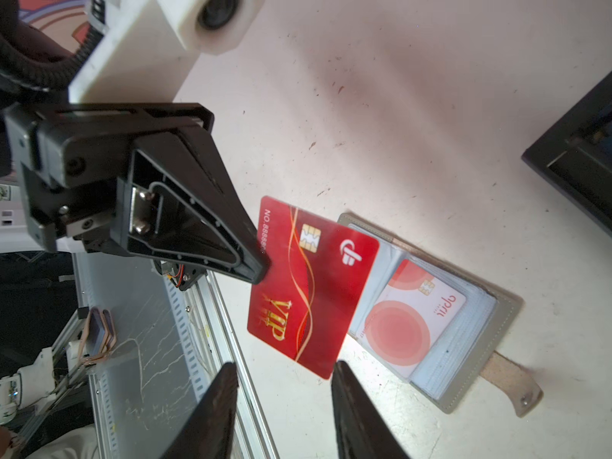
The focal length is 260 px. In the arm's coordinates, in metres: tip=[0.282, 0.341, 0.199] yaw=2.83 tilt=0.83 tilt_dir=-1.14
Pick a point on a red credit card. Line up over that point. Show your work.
Red credit card: pixel (304, 298)
Spot straight below the gripper: (324, 349)
Error right in the image ~ -0.005 m
Error up in the image ~ 0.023 m
Image right, in the arm's axes = (cos(yaw), sin(yaw)) = (cos(2.83), sin(2.83)) = (-0.952, 0.307)
Image up, in the arm's axes = (-sin(yaw), cos(yaw)) = (-0.307, -0.952)
Move = error right * image right + error up * image up = -0.005 * (-0.952, 0.307) + 0.023 * (-0.307, -0.952) = (-0.002, -0.023) m
Target = tip + move = (0.282, 0.341) + (-0.002, -0.023) = (0.280, 0.318) m
Length of the move = sqrt((-0.002)**2 + (-0.023)**2) = 0.023 m
Already lined up (within 0.02 m)? 0.023 >= 0.02, so no
